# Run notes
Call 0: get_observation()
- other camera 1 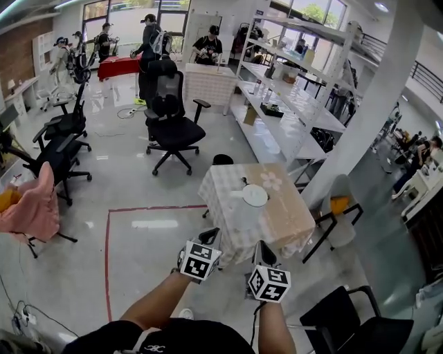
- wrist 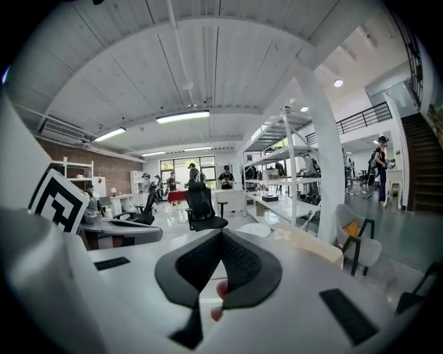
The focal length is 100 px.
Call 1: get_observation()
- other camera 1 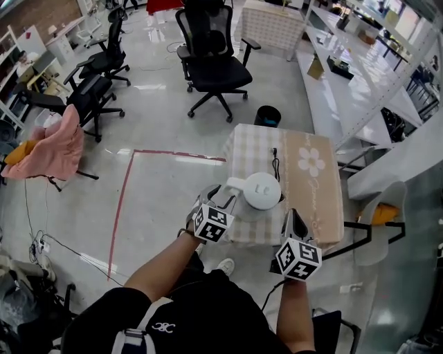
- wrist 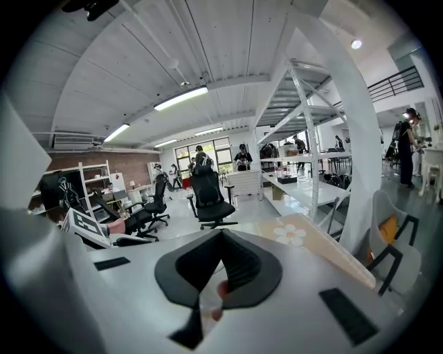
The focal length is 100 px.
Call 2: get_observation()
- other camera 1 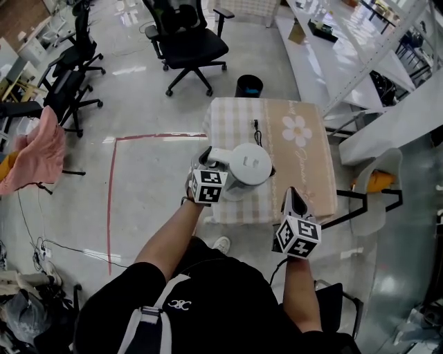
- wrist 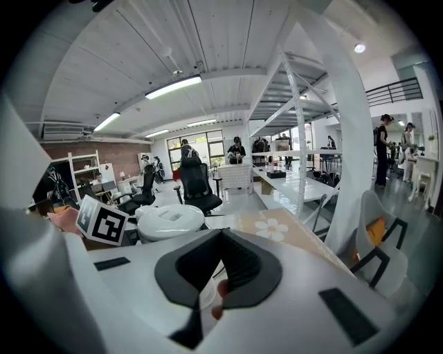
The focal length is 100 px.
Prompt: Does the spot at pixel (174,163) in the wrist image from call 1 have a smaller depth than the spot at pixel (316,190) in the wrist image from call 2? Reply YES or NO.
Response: NO

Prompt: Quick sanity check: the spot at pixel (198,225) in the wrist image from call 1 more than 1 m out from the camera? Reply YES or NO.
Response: YES

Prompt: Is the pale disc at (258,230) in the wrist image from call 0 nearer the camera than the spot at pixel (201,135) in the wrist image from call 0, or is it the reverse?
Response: the pale disc at (258,230) in the wrist image from call 0

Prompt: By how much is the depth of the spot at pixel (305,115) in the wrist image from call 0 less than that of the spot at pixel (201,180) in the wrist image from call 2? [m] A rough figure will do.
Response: 0.7 m

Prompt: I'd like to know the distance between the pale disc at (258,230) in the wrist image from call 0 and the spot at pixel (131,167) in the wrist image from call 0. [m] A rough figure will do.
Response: approx. 6.3 m

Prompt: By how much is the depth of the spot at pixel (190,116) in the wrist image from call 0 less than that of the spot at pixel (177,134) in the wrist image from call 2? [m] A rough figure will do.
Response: 2.5 m

